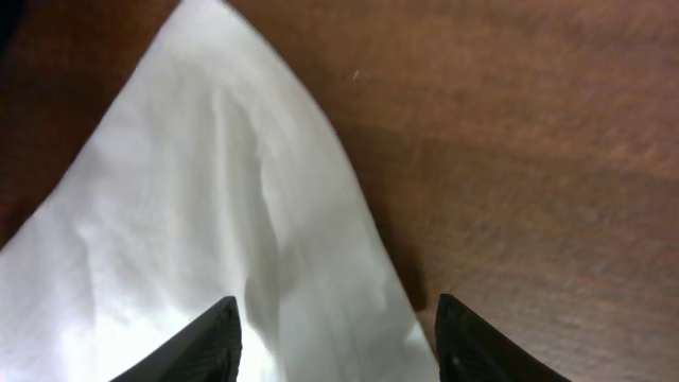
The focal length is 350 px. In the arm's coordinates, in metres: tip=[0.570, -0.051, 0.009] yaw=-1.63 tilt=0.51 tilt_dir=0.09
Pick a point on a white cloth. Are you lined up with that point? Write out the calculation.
White cloth: pixel (204, 208)
Going straight down, the gripper lands at: (340, 305)
Offset right in the picture ≈ -0.044 m
Offset up in the picture ≈ 0.028 m
Picture right, in the arm's axes = (cos(yaw), sin(yaw)) = (cos(-1.63), sin(-1.63)) = (-0.059, -0.998)
Picture up, in the arm's axes = (-sin(yaw), cos(yaw)) = (0.998, -0.059)
Move = offset right × picture right + offset up × picture up = -0.044 × (-0.059, -0.998) + 0.028 × (0.998, -0.059) = (0.031, 0.042) m
Goal = tip + move = (0.570, -0.051) + (0.031, 0.042) = (0.601, -0.009) m
Distance to move = √(0.031² + 0.042²) = 0.052 m
Lined up (within 0.02 m)? 0.052 ≥ 0.02, so no
